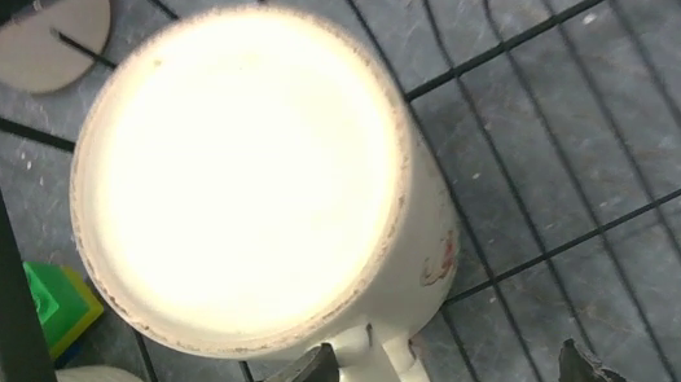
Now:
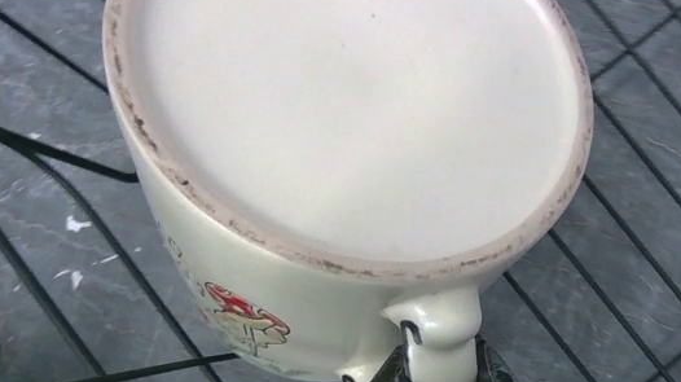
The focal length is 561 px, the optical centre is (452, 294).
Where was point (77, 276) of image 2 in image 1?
hidden
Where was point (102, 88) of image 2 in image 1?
hidden
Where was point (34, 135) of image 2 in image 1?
hidden
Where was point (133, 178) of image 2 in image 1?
hidden
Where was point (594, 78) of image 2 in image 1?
[676, 192]
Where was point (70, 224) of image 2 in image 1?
hidden
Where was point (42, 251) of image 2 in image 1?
hidden
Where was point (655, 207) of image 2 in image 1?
out of view
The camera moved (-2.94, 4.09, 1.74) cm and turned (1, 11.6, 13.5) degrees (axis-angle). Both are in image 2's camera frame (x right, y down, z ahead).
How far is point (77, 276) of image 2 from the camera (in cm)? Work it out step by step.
Match in image 1: hidden, so can't triangulate
Depth by eye ≈ 25.2 cm
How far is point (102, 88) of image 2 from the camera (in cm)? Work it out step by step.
Match in image 1: hidden, so can't triangulate
Depth by eye ≈ 25.8 cm
